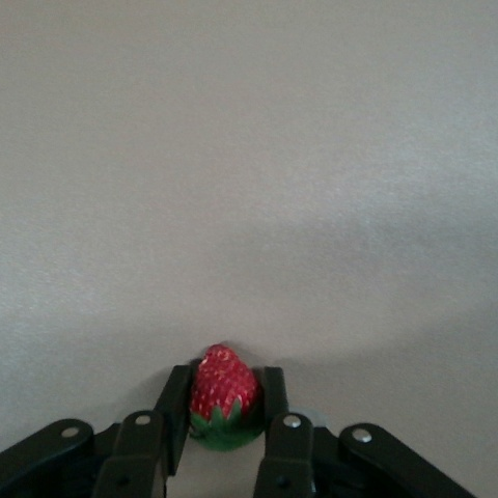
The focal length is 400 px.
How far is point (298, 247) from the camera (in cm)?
16.7
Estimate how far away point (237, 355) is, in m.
0.162
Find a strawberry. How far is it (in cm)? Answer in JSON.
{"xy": [226, 393], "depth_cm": 13.9}
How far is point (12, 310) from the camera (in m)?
0.157
